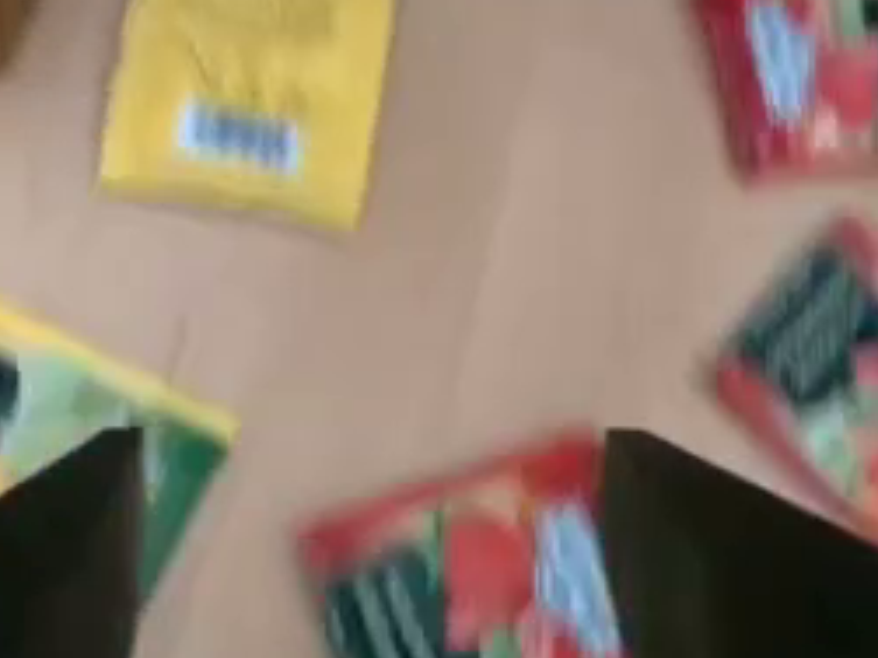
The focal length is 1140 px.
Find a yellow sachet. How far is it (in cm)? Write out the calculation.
Position in the image: (257, 29)
Edges: (125, 47), (380, 91)
Size in the image = sqrt((380 - 125)**2 + (91 - 47)**2) = 259 px
Actual size ~ 6.5 cm
Distance from the camera = focal length * actual size / size in the image = 1140 * 6.5 / 259 = 28.6 cm
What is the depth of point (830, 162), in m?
0.300
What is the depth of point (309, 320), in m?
0.272
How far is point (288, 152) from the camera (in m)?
0.280
